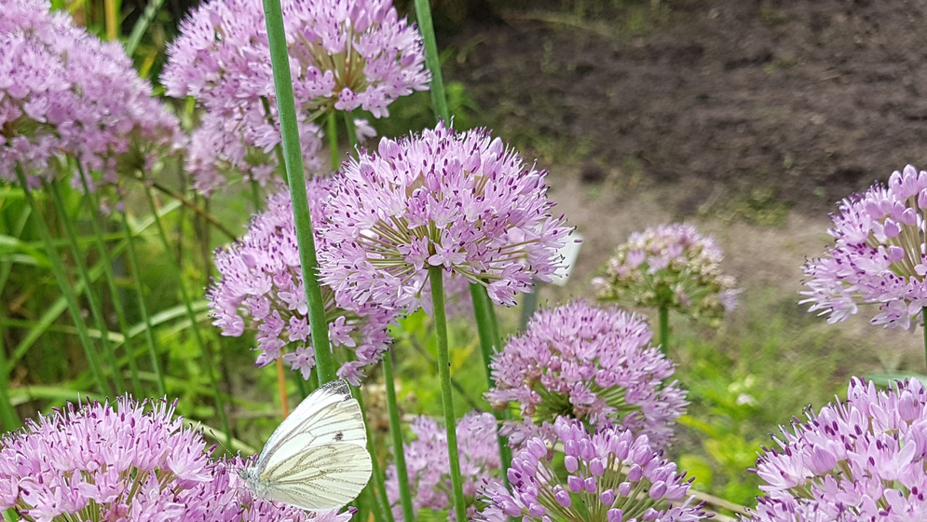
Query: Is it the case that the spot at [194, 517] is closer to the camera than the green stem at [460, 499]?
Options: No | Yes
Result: Yes
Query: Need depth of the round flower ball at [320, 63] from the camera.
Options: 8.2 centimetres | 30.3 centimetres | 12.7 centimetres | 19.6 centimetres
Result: 30.3 centimetres
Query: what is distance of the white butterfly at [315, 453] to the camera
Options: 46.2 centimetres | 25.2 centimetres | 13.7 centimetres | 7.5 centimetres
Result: 25.2 centimetres
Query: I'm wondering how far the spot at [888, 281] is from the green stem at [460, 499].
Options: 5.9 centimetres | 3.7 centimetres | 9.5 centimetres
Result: 9.5 centimetres
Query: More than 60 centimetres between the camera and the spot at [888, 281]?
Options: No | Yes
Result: No
